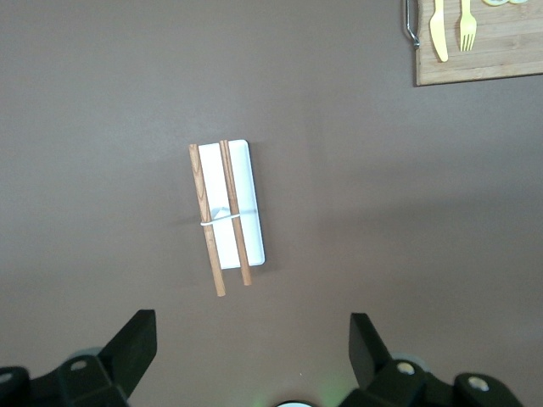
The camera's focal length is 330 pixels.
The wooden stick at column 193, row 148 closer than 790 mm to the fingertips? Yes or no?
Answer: yes
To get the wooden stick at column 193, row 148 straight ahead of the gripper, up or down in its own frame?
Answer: up
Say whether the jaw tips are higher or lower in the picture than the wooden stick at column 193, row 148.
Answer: lower
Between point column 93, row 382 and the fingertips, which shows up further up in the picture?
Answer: the fingertips
